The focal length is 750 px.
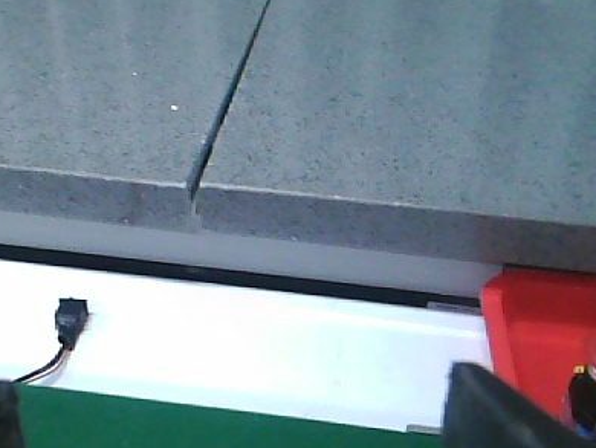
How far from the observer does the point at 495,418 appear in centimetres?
9.8

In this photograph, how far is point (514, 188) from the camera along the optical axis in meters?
0.53

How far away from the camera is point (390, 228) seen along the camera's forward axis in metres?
0.52

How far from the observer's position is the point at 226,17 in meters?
0.76

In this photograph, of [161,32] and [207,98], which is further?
[161,32]

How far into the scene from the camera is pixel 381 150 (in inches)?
22.31

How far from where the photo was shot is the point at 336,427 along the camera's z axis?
390mm

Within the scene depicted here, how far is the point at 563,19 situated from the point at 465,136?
0.29 meters

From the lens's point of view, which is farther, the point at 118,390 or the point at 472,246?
the point at 472,246

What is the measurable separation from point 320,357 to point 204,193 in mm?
139

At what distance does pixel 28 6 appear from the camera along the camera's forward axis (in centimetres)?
75.6

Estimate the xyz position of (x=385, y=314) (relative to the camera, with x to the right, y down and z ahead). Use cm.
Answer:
(6.4, 6.6, 56.5)

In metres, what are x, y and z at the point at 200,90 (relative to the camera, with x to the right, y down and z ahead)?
(-0.082, -0.112, 0.629)

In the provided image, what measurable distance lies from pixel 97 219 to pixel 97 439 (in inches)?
8.27

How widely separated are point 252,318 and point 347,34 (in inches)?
12.89

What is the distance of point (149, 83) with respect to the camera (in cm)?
63.3

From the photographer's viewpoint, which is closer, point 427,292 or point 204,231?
point 204,231

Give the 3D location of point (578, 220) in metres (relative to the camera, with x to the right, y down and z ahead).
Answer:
(0.179, -0.002, 0.506)

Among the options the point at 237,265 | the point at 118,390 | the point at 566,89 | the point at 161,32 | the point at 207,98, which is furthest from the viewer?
the point at 161,32

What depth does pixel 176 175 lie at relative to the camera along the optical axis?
0.53 meters

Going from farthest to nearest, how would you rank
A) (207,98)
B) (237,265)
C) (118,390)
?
(207,98) → (237,265) → (118,390)

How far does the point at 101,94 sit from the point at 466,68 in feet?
1.06

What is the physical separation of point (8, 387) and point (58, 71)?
579mm
